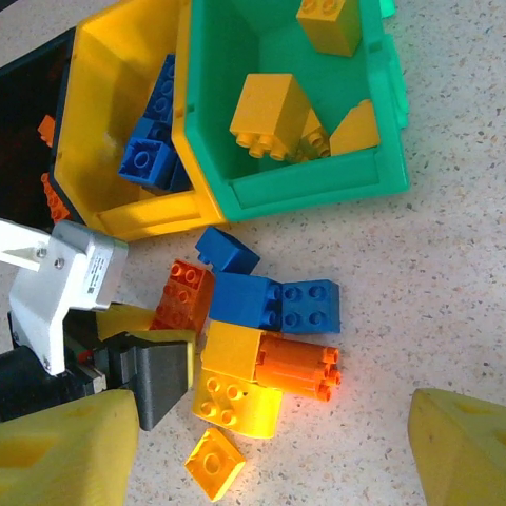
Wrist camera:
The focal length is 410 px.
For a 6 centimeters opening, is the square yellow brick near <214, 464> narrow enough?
Yes

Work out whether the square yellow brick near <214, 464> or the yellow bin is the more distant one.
The yellow bin

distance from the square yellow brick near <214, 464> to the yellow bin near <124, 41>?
33.8 centimeters

